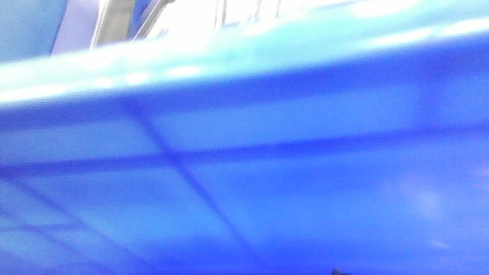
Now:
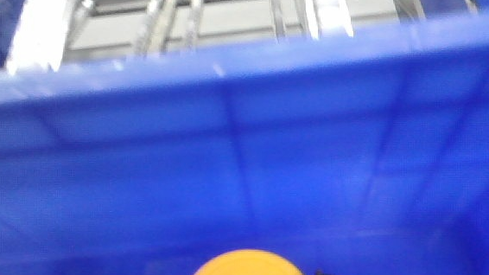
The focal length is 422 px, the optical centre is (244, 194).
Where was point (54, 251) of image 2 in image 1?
[286, 264]
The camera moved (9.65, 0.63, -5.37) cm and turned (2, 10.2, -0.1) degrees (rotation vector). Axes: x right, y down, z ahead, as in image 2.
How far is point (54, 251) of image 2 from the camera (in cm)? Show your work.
In image 1: (286, 264)
Lens distortion: small
Without the rotation = (286, 264) rotated by (-2, -10.2, 0.1) degrees = (211, 279)
Disparity in x = 211 − 54 = 157 px
Pixels from centre = 211 − 244 = -33 px
Depth = (focal length × move right − pixels from centre × move ahead) / disparity = (422 × 9.65 − (-33) × (-5.37)) / 157 = (4072.3 − 177.21) / 157 = 3895.09 / 157 = 24.8 cm
